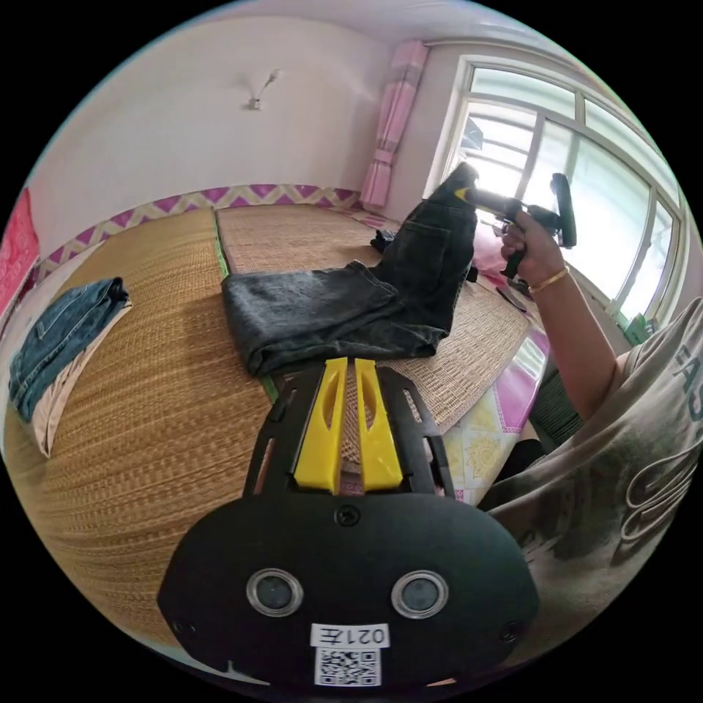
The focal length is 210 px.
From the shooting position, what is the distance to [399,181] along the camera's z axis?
186.5 cm

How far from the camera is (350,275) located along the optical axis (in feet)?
2.091

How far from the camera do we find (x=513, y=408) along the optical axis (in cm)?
42.1

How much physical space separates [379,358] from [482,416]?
10.38 inches

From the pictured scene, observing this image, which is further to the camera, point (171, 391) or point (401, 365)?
point (401, 365)

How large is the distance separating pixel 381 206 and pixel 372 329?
2565 millimetres

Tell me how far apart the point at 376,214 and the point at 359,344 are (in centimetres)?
255.2

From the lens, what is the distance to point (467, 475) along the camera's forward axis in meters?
0.298

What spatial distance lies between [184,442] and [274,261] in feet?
2.250

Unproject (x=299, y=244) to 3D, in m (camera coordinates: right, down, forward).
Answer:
(-0.258, -0.556, 0.894)

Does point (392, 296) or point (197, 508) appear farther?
point (392, 296)

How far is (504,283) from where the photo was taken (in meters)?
1.244

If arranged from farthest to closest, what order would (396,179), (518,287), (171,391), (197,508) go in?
(396,179) > (518,287) > (171,391) > (197,508)

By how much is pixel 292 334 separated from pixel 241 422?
18.5 centimetres

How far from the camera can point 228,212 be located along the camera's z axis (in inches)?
54.11

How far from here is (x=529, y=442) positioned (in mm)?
574

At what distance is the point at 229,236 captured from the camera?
0.857 m

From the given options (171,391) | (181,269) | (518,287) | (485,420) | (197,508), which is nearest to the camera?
(197,508)

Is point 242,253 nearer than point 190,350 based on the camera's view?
No

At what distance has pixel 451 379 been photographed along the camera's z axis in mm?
445

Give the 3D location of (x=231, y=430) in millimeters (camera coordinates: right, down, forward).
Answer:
(-182, 105, 268)

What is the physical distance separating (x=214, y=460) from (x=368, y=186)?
113.15 inches

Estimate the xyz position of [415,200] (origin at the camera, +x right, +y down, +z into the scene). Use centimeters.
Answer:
(70.9, -180.9, 187.5)
